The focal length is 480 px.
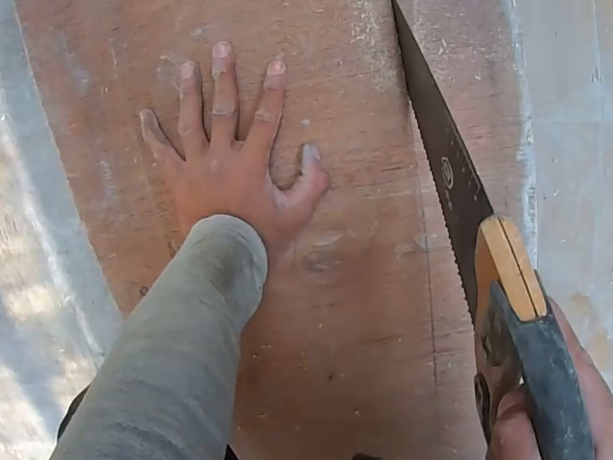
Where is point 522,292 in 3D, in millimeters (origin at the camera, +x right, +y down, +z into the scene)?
(103, 27, 210)

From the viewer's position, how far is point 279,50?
348 millimetres

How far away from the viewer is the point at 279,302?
436 mm

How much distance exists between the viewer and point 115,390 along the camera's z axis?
8.03 inches

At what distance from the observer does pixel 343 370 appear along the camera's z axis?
461 millimetres

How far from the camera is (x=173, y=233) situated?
0.413 m

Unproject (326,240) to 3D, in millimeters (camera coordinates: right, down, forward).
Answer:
(17, 9, 410)

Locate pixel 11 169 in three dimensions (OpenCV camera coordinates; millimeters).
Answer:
(-284, -72, 399)

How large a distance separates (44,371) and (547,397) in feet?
1.765

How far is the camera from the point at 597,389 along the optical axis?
186mm

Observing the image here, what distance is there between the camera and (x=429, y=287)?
1.397 ft

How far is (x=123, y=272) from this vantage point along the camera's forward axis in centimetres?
42.3

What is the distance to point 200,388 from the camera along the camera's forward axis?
9.16 inches
